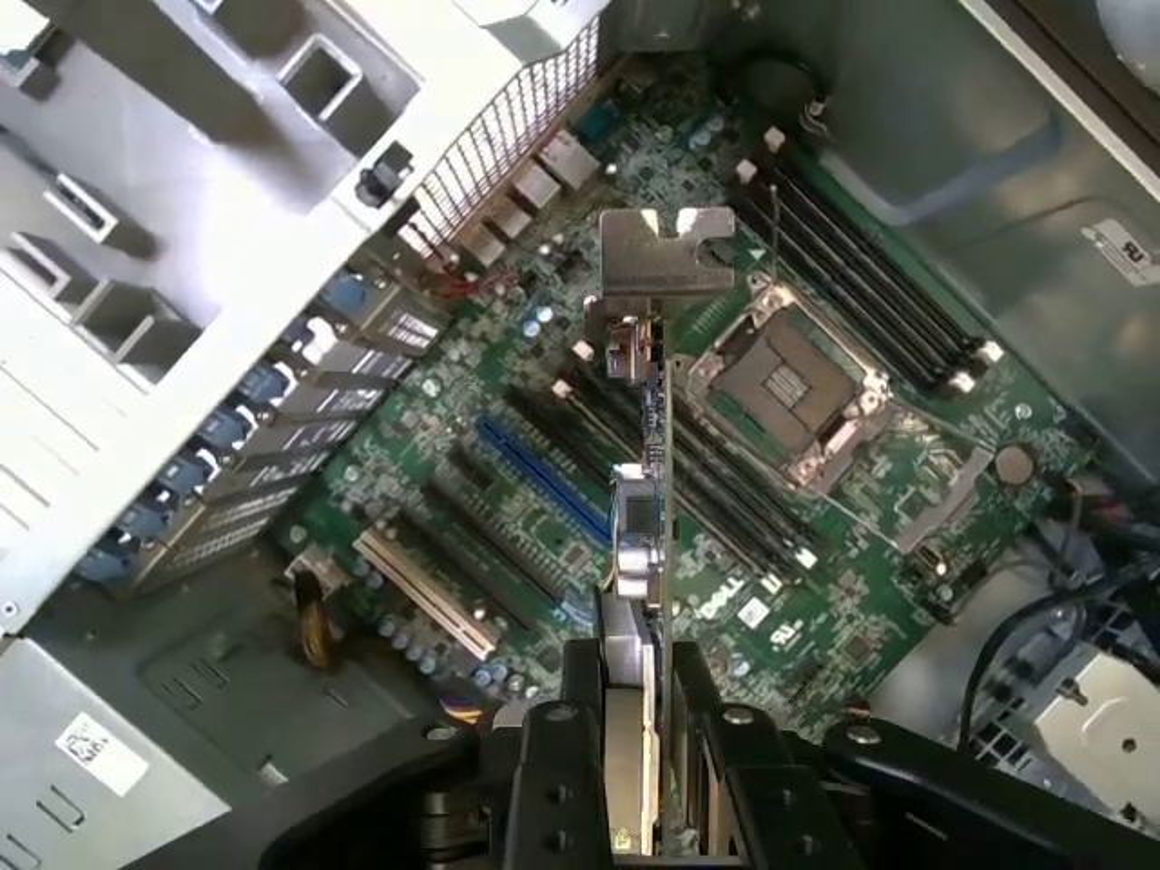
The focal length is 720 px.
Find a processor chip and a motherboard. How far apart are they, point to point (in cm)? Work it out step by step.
Processor chip: at (780, 379), depth ≈ 35.4 cm
Motherboard: at (872, 448), depth ≈ 35.6 cm
Gap across the image ≈ 5.8 cm
Depth gap = 35.6 - 35.4 = 0.2 cm
Straight-line distance = √(gap across the image² + depth gap²) = √(5.8² + 0.2²) = 5.8 cm
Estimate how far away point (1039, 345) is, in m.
0.333
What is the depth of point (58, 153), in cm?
35.6
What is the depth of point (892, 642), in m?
0.362
